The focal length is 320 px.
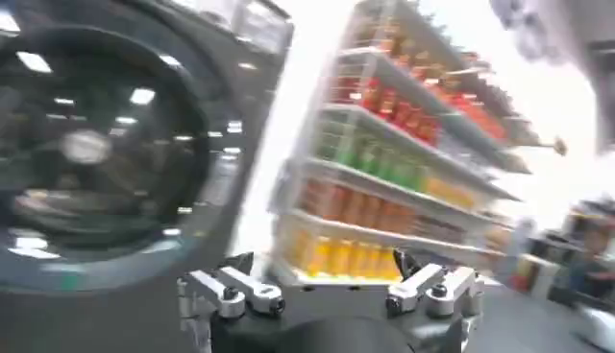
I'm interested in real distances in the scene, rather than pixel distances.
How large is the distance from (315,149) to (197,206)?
1.01m

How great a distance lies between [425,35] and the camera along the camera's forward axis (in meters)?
1.75

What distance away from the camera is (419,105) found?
2.10m

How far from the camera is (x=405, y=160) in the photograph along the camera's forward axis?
195.8 cm

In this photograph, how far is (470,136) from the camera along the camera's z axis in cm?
259.3

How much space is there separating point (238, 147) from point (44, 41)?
40.4 cm

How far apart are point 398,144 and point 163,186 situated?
1561mm

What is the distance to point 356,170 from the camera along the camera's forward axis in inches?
65.40

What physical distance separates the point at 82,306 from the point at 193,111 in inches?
18.59

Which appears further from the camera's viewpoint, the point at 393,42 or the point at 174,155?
the point at 393,42

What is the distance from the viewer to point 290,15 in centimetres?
80.2

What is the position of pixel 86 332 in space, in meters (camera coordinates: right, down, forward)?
(-0.480, 0.319, 0.671)

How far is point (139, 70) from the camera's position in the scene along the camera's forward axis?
632mm

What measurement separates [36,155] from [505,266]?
4698 mm

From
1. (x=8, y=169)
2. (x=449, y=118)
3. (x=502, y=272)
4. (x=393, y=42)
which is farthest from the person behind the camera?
(x=502, y=272)

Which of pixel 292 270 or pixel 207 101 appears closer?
pixel 207 101

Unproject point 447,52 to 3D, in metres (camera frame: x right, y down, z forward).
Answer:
(0.835, -0.801, 1.939)

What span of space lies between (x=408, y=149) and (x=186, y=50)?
165.1cm

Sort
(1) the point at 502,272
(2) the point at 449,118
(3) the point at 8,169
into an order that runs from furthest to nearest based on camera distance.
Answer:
1. (1) the point at 502,272
2. (2) the point at 449,118
3. (3) the point at 8,169

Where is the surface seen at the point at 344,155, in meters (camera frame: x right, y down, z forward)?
(0.169, -0.136, 1.615)

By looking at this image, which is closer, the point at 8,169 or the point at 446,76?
the point at 8,169

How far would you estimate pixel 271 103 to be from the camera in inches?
32.39

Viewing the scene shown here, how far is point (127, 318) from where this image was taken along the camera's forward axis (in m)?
0.72
